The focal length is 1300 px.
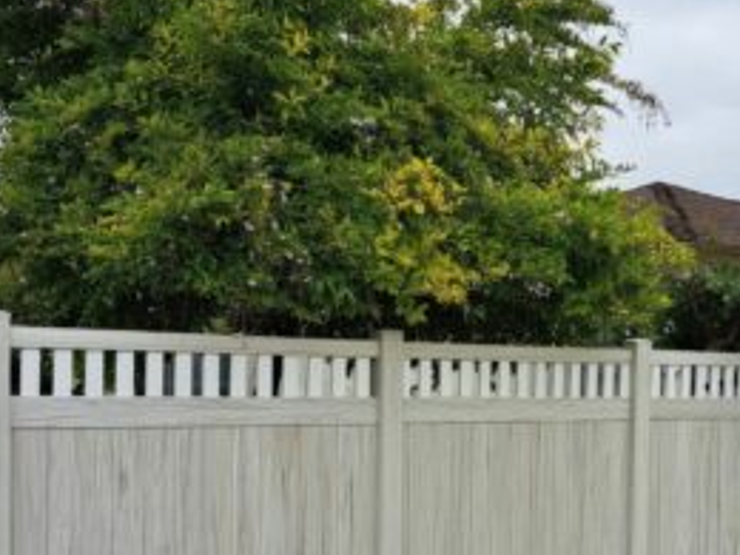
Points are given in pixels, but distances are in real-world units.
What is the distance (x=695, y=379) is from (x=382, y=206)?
9.36ft

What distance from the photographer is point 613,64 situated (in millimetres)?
8000

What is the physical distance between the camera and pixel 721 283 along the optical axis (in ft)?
28.4

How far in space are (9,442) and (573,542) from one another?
332 centimetres

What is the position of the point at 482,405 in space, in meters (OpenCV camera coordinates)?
(0.61, 0.69, 7.04)

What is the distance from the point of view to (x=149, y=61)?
6.89m

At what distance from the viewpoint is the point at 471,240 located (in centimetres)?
655

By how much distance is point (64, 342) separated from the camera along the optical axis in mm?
5770

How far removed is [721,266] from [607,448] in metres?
2.28

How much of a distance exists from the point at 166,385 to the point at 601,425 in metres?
2.66

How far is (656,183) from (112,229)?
1025cm

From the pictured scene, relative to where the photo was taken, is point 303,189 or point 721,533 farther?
point 721,533

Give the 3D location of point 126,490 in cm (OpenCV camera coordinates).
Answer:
(-107, 95, 590)

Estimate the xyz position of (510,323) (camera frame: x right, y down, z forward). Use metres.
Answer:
(0.83, 0.27, 7.63)

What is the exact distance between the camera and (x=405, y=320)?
6.69m

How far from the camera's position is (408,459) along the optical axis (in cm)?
675

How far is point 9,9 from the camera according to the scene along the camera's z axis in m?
7.75

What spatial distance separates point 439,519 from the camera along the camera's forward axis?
22.5 ft

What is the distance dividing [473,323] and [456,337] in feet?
0.47
